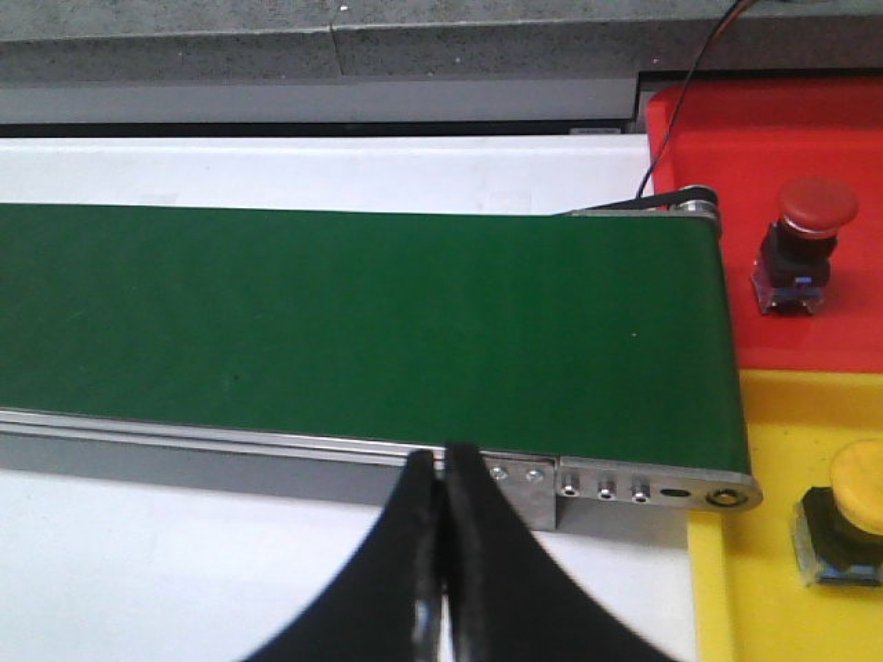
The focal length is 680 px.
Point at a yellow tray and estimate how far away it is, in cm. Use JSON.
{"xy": [759, 614], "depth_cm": 30.0}
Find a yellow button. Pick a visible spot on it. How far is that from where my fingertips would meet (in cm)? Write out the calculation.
Where the fingertips would meet: at (454, 501), depth ≈ 11.7 cm
Yellow button: at (857, 465), depth ≈ 26.0 cm
Ahead = object depth − fingertip depth = 26.0 − 11.7 = 14.3 cm
Right of the fingertips ≈ 15.6 cm
Down from the fingertips ≈ 2.5 cm
Straight-line distance = √(ahead² + right² + down²) = √(14.3² + 15.6² + 2.5²) = 21.3 cm
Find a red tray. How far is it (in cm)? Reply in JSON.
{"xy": [747, 137], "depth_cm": 50.2}
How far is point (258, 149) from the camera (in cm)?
57.5
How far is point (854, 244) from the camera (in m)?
0.430
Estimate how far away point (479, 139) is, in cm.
54.8
